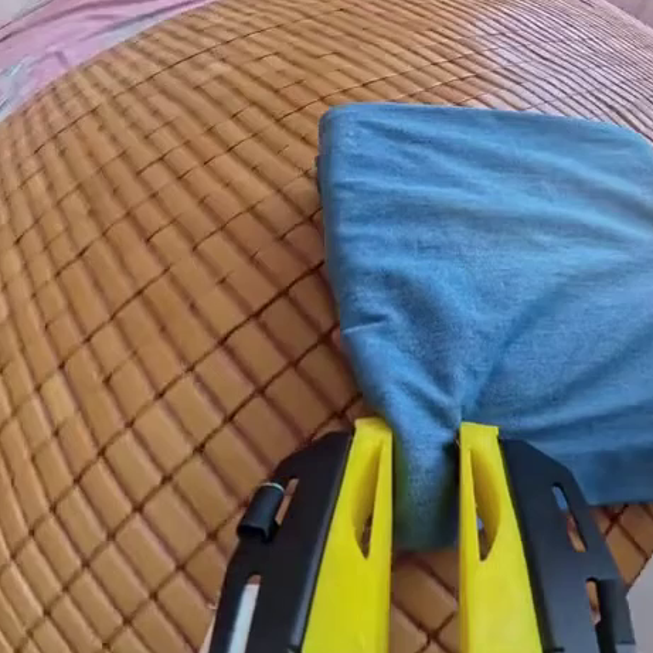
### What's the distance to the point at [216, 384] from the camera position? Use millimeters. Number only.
265

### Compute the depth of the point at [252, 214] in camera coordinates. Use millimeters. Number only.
338

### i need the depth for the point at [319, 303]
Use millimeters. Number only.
287

